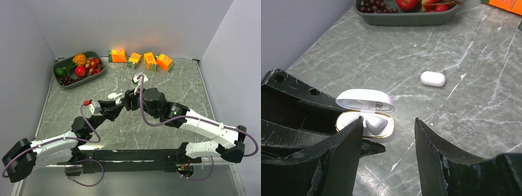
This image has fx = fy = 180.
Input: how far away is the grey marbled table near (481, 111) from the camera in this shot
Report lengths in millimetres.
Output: 440
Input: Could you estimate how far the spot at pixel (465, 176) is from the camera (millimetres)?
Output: 47
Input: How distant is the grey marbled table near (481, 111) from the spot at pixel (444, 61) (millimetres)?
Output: 176
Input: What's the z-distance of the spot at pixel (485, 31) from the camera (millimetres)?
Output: 531
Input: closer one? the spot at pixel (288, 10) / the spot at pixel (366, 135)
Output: spot at pixel (366, 135)
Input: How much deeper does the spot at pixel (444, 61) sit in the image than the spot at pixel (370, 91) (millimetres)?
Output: 359
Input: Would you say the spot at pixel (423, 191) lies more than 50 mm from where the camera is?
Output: Yes
